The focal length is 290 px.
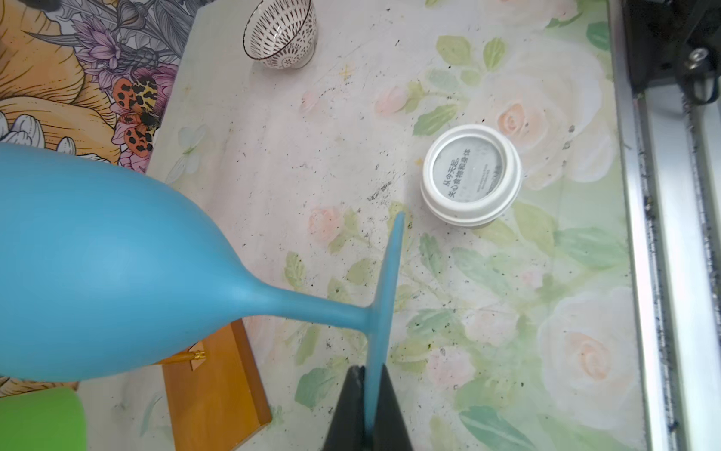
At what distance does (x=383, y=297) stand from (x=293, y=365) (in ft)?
0.90

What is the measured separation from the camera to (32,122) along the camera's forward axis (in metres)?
0.46

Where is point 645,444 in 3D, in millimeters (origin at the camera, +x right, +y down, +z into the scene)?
(188, 134, 190)

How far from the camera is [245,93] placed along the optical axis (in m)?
0.48

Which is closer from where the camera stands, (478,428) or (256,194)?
(478,428)

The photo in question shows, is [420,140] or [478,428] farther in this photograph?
[420,140]

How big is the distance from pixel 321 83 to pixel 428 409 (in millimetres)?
386

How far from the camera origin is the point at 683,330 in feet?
0.64

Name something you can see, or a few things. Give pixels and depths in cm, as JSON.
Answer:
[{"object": "white lidded jar", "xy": [469, 175], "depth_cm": 21.6}, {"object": "patterned bowl", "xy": [280, 28], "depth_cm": 43.7}]

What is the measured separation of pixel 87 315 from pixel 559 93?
35.0cm

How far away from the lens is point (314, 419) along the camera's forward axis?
0.962ft

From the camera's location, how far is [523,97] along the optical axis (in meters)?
0.28

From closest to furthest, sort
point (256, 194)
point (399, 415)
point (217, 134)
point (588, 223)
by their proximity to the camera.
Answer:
1. point (399, 415)
2. point (588, 223)
3. point (256, 194)
4. point (217, 134)

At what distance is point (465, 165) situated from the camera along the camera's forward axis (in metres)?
0.22

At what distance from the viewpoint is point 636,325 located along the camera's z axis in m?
0.20

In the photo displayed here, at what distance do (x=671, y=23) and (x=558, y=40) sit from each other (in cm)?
7.9

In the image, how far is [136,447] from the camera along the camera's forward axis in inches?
15.47

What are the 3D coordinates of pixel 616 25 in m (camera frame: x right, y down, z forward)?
(0.234, -0.171, 0.255)
